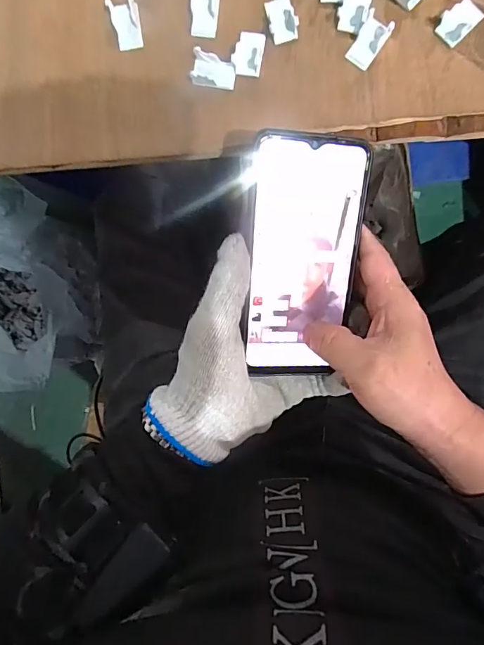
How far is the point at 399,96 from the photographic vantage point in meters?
0.297

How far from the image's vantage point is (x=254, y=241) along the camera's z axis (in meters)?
0.280

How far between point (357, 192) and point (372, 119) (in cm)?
6.7

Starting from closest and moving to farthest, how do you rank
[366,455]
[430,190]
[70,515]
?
1. [70,515]
2. [366,455]
3. [430,190]

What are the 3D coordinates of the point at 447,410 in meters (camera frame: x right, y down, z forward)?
(0.124, 0.053, 0.252)

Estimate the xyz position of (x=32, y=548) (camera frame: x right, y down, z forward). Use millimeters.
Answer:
(-128, 139, 277)

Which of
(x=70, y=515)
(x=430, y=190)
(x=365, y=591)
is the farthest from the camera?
(x=430, y=190)

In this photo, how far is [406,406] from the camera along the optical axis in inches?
9.75

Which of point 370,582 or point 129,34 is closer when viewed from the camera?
point 370,582

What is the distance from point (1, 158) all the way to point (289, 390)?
28.5 cm

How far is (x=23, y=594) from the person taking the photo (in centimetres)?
26.6

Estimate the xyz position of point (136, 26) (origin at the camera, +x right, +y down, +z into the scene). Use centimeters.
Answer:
(-7.6, -21.6, 32.1)

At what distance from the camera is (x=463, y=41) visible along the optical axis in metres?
0.287

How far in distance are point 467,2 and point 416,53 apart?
0.147ft

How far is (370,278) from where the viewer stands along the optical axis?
11.07 inches

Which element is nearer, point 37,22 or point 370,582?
point 370,582

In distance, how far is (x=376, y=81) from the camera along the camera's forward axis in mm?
298

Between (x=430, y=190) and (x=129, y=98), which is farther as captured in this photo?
(x=430, y=190)

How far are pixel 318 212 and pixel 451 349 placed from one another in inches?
8.62

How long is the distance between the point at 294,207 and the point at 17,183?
0.634m

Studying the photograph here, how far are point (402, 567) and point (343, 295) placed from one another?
174 mm

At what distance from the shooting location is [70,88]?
0.334 meters

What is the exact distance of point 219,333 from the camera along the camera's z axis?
0.282m
